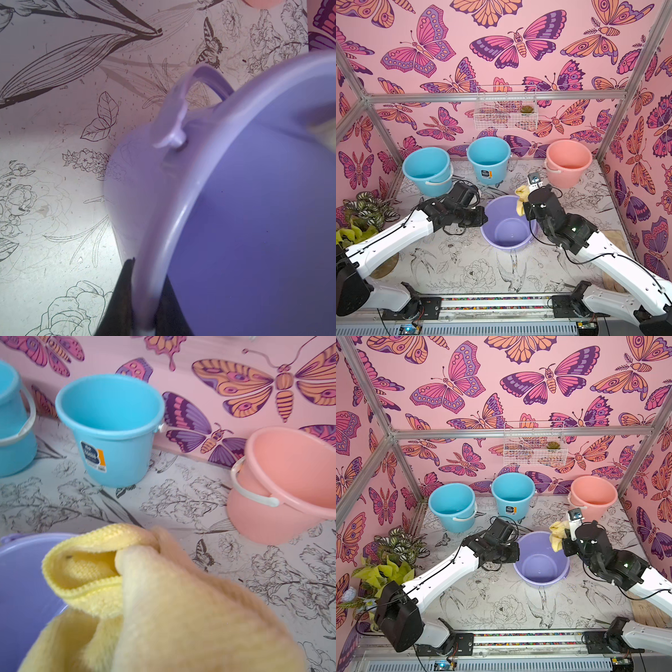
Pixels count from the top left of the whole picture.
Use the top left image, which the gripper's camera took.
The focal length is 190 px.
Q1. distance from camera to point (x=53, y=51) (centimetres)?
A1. Somewhere near 20.1 centimetres.

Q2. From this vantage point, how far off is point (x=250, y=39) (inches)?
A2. It's 15.8 inches away.

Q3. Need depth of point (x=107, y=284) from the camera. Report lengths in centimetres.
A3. The depth is 25.1 centimetres.

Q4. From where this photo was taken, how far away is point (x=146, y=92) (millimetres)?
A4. It's roughly 271 millimetres from the lens.

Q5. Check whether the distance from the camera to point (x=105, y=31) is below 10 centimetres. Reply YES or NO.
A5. NO

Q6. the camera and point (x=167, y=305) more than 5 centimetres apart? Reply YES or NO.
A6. YES

